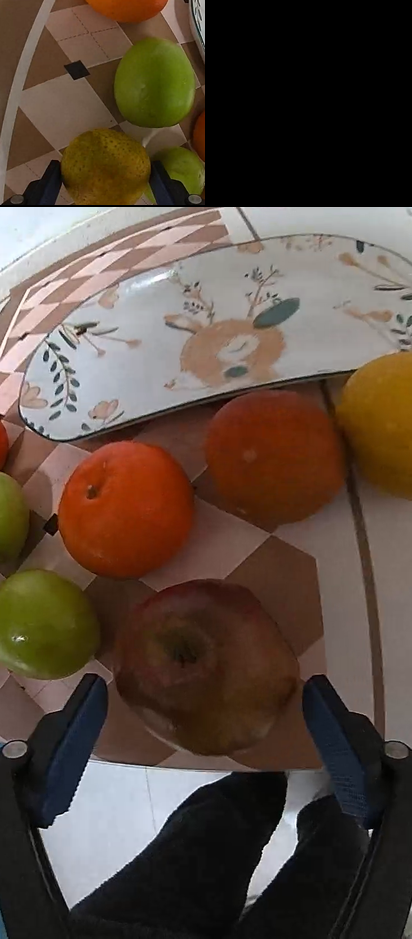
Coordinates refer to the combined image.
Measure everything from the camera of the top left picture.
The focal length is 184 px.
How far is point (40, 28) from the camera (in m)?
0.12
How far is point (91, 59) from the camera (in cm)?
13.1
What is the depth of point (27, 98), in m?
0.12
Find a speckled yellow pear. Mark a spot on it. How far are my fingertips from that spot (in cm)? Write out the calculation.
Where the fingertips would meet: pixel (104, 162), depth: about 13.1 cm
Speckled yellow pear: pixel (104, 173), depth: about 8.9 cm
Forward = object depth - fingertip depth = 8.9 - 13.1 = -4.2 cm
Right of the fingertips: about 0.0 cm
Down from the fingertips: about -0.5 cm
Distance = sqrt(forward^2 + right^2 + down^2) = sqrt((-4.2)^2 + 0.0^2 + (-0.5)^2) = 4.2 cm
